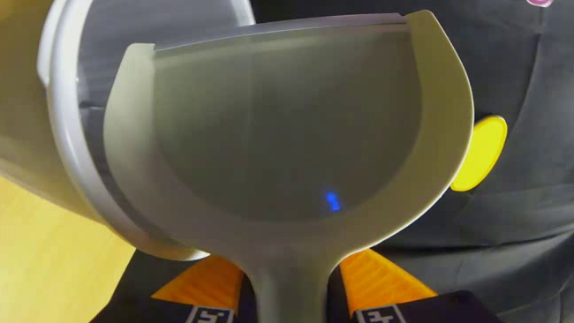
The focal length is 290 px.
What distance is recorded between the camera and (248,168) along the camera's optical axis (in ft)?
0.50

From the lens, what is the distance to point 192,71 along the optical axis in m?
0.15

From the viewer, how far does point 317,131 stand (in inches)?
5.86

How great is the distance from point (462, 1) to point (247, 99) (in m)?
0.31

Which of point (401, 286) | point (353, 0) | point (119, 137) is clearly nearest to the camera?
point (401, 286)

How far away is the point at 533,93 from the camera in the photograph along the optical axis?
328 mm

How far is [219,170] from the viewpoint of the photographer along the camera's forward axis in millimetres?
155

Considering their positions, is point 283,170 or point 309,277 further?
point 283,170

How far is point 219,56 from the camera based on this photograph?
15.1 centimetres

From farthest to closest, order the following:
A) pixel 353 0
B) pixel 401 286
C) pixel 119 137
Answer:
pixel 353 0
pixel 119 137
pixel 401 286

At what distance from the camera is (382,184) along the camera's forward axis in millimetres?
144

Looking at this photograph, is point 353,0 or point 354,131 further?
point 353,0

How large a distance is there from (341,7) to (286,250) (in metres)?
0.31

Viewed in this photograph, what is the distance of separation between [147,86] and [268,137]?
0.09 m

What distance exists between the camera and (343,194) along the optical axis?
0.481ft

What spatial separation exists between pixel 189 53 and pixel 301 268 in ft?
0.48

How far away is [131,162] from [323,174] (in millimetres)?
103

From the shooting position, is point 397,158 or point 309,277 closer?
point 309,277

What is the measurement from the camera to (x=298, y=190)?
15.0 cm

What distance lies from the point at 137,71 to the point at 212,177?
87mm

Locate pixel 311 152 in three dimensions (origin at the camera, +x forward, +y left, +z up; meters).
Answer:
(0.150, -0.013, 0.005)

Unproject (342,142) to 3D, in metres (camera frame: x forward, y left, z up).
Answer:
(0.147, -0.029, 0.011)

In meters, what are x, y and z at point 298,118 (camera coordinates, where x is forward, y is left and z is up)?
(0.150, -0.006, 0.026)
